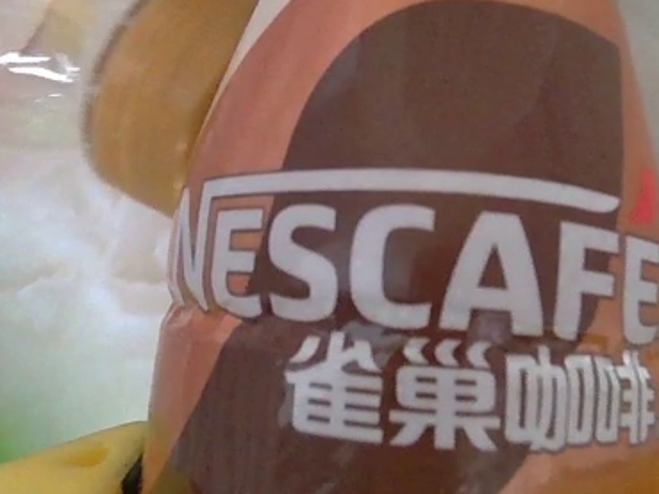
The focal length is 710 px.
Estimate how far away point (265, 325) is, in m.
0.063
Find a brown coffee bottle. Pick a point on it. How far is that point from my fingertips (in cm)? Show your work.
Where the fingertips would meet: at (378, 456), depth: about 9.3 cm
Brown coffee bottle: at (408, 291), depth: about 6.0 cm
Ahead = object depth - fingertip depth = 6.0 - 9.3 = -3.3 cm
Right of the fingertips: about 0.2 cm
Down from the fingertips: about -2.7 cm
Total distance = sqrt(ahead^2 + right^2 + down^2) = sqrt((-3.3)^2 + 0.2^2 + (-2.7)^2) = 4.3 cm
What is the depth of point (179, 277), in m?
0.073
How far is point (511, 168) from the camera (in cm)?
6.2
